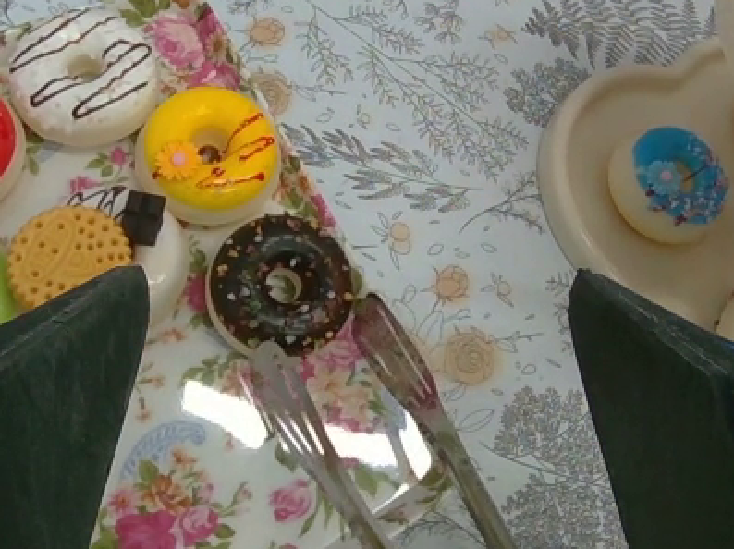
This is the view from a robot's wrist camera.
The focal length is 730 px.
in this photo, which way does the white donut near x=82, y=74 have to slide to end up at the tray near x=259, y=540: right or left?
right
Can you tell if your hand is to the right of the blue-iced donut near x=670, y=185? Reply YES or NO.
NO
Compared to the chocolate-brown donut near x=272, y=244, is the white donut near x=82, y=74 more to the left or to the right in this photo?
left
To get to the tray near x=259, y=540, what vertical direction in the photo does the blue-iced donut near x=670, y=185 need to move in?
down
